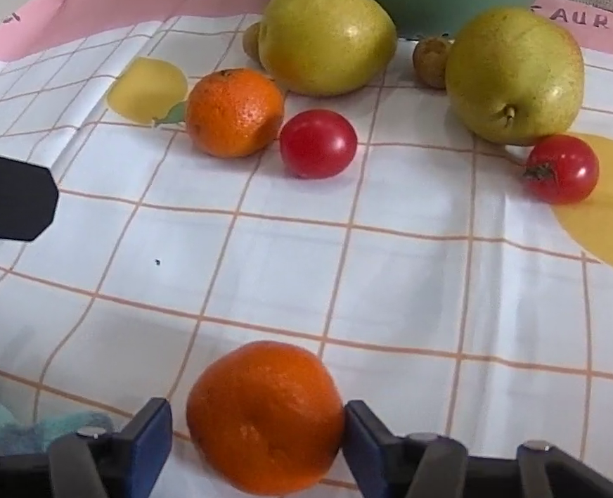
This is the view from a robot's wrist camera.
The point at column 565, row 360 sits 6.5 inches from the camera.
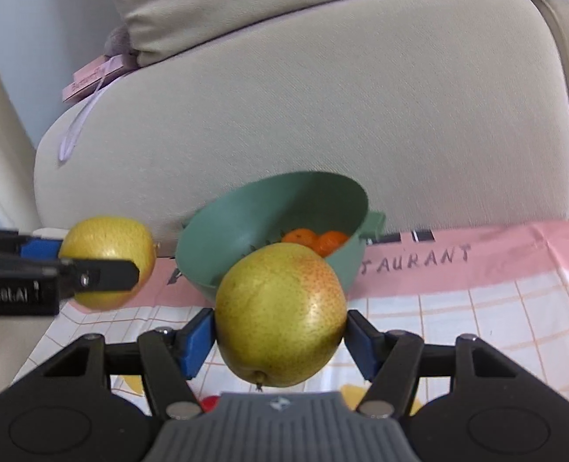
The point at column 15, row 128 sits 50.8 inches from the camera.
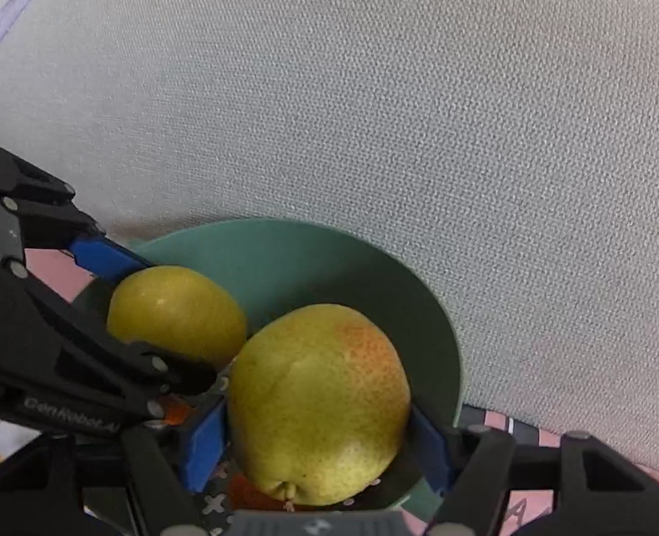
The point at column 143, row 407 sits 5.1 inches from the camera.
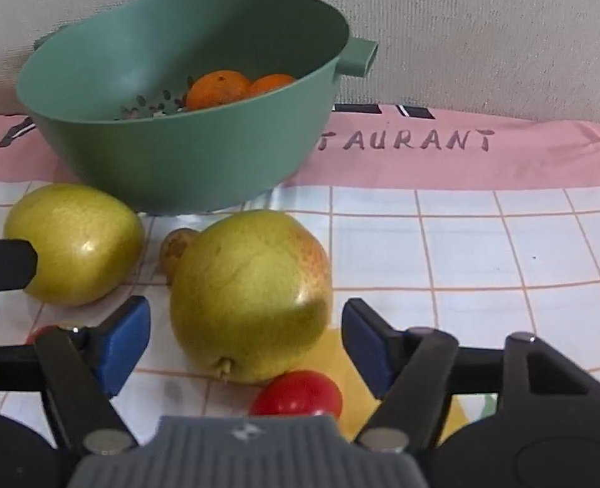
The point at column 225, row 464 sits 2.1 inches from the camera.
